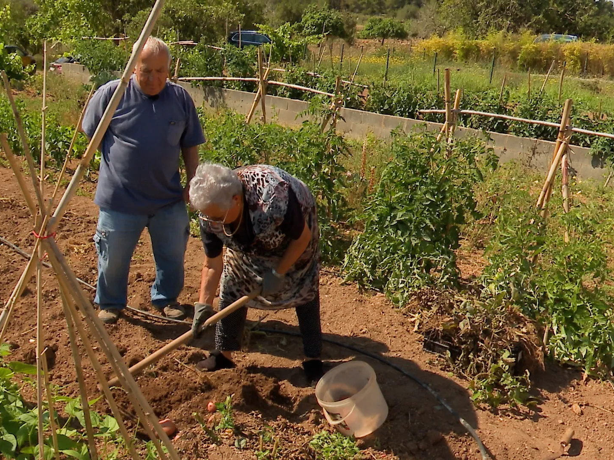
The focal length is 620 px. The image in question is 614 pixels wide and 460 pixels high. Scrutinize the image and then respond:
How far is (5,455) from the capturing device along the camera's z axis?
93.6 inches

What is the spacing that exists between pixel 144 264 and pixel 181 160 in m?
2.17

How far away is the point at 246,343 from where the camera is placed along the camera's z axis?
381 cm

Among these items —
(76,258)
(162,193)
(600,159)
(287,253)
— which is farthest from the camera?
(600,159)

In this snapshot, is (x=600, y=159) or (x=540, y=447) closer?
(x=540, y=447)

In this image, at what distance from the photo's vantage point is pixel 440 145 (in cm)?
448

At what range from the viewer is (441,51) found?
2298 centimetres

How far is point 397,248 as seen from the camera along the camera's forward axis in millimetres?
4454

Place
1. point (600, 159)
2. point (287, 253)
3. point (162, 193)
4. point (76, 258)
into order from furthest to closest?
point (600, 159) → point (76, 258) → point (162, 193) → point (287, 253)

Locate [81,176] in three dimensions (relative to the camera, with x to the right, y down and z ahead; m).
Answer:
(-0.68, -0.16, 1.84)

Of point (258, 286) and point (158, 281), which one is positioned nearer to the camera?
point (258, 286)

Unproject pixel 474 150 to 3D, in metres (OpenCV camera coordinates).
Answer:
(1.19, -0.56, 4.49)

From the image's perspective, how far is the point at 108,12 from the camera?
809 inches

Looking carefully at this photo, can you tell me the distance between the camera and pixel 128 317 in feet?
13.1

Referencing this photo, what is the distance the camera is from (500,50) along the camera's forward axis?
21939 mm

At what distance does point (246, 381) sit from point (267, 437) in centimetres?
40

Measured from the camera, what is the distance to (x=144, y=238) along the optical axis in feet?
17.9

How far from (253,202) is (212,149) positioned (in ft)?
9.67

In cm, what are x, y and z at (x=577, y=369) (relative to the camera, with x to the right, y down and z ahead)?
(162, 84, 381)

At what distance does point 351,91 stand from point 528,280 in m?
4.10

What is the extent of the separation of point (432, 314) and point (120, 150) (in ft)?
6.90

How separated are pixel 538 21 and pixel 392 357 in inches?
1130

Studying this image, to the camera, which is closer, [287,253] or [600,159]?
[287,253]
